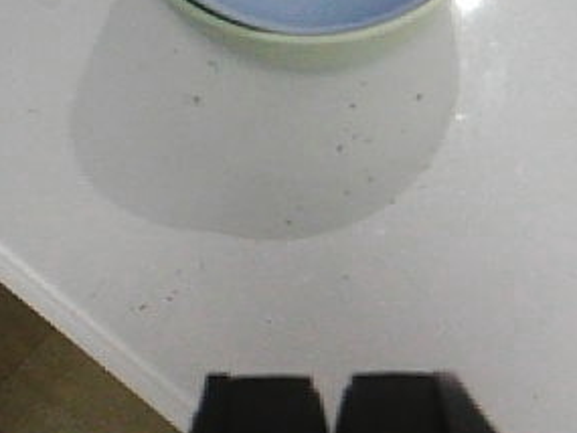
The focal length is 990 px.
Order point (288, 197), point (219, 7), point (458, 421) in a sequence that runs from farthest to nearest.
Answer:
point (288, 197)
point (219, 7)
point (458, 421)

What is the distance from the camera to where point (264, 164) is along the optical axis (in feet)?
1.179

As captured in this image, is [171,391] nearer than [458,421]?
No

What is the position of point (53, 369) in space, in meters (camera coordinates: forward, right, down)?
(1.087, -0.252, 0.164)

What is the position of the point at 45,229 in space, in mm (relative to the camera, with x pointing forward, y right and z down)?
(353, -85, 4)

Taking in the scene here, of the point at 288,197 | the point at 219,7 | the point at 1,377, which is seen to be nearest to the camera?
the point at 219,7

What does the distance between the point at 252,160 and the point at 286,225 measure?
2.8cm

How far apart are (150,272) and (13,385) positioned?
31.20 inches

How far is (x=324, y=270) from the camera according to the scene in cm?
34.6

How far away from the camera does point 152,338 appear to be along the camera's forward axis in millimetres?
339

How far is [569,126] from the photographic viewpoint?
36.3 centimetres

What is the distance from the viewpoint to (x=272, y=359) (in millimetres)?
337

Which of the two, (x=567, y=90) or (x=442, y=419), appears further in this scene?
(x=567, y=90)

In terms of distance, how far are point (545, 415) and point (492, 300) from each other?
0.041m

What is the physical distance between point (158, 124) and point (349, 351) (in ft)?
0.354

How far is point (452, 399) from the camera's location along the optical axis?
107 mm

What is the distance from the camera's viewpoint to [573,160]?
1.175ft

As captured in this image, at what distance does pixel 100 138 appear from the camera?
0.364 m

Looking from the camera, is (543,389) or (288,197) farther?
(288,197)

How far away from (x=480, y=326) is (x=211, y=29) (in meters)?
0.135

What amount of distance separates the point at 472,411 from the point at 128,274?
0.253 m

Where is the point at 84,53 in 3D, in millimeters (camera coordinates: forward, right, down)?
(376, -77, -61)

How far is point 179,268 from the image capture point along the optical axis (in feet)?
1.140
